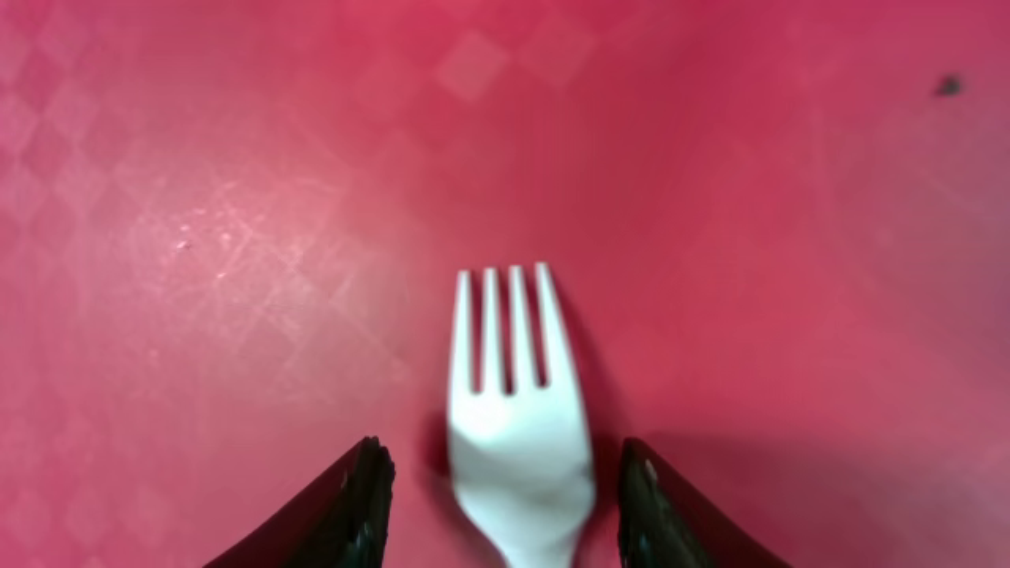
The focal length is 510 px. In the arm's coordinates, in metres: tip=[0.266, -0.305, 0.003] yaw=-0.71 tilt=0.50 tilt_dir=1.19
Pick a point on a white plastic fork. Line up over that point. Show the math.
White plastic fork: at (519, 445)
Spot straight below the gripper: (500, 466)
Gap right in the picture ≈ 0.004 m
Gap up in the picture ≈ 0.005 m
Picture right, in the arm's axes = (cos(yaw), sin(yaw)) = (cos(-0.71), sin(-0.71)) = (0.758, -0.652)
Picture up, in the arm's axes = (-sin(yaw), cos(yaw)) = (0.652, 0.758)
Move = gap right · picture right + gap up · picture up = 0.004 · (0.758, -0.652) + 0.005 · (0.652, 0.758) = (0.006, 0.001) m
Goal = tip + move = (0.266, -0.305) + (0.006, 0.001) = (0.272, -0.304) m
Length of the move = √(0.006² + 0.001²) = 0.006 m
Already lined up (within 0.02 m)? 0.006 < 0.02, so yes
